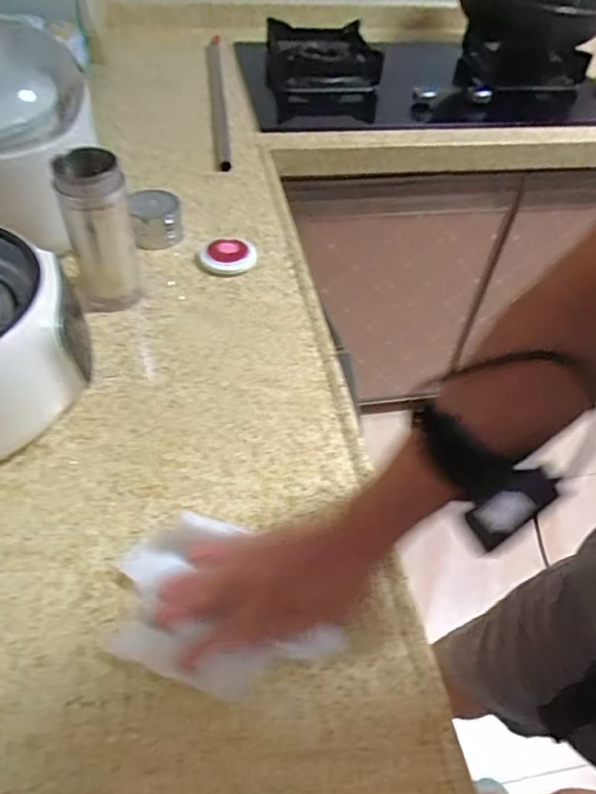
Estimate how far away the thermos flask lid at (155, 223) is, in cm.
73.7
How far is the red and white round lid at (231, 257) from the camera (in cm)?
72.2
